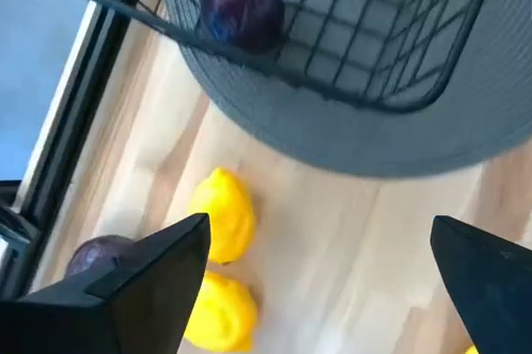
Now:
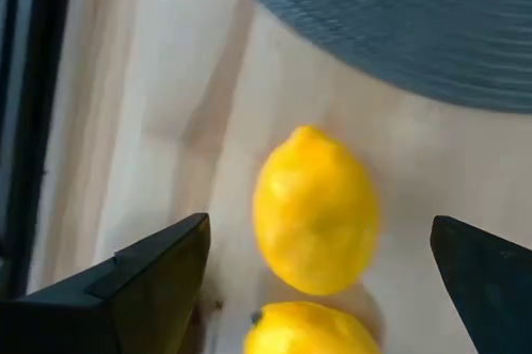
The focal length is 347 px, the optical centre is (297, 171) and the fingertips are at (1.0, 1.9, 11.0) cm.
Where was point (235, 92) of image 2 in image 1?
[192, 147]
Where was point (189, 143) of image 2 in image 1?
[160, 173]
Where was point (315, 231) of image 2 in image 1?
[223, 226]
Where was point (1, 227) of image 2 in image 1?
[39, 213]
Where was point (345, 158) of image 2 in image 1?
[241, 189]
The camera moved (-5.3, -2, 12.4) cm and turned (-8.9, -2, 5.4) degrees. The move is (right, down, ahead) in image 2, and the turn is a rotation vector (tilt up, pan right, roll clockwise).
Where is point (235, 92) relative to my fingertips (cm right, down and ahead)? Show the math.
Same point in image 1: (192, 147)
Lens distortion: small
Corrected for the turn = (192, 147) rotated by (8.9, 2, -5.4) degrees = (199, 102)
Shift in x = 199 - 235 = -36 px
Pixels from centre = 199 - 297 = -98 px
Depth = (focal length * move right - pixels from centre * move ahead) / shift = (347 * (-5.3) - (-98) * 12.4) / (-36) = (-1839.1 - (-1215.2)) / (-36) = -623.9 / (-36) = 17.3 cm
Right of the camera = (x - centre x) * depth / focal length = (235 - 297) * 17.3 / 347 = -3.1 cm
Down from the camera = (y - centre y) * depth / focal length = (92 - 171) * 17.3 / 347 = -3.9 cm
Offset = (right, down, depth) - fingertips = (-3.1, -3.9, 17.3) - (1.0, 1.9, 11.0) = (-4.1, -5.8, 6.3) cm
Between the fingers? no
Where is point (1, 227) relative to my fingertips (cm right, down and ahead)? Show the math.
Same point in image 1: (39, 213)
Lens distortion: small
Corrected for the turn = (39, 213) rotated by (8.9, 2, -5.4) degrees = (63, 181)
Shift in x = 63 - 1 = 62 px
Pixels from centre = 63 - 297 = -234 px
Depth = (focal length * move right - pixels from centre * move ahead) / shift = (347 * (-5.3) - (-234) * 12.4) / 62 = (-1839.1 - (-2901.6)) / 62 = 1062.5 / 62 = 17.1 cm
Right of the camera ~ -14.8 cm
Down from the camera ~ 2.8 cm
Offset = (right, down, depth) - fingertips = (-14.8, 2.8, 17.1) - (1.0, 1.9, 11.0) = (-15.8, 0.9, 6.1) cm
Between the fingers? no
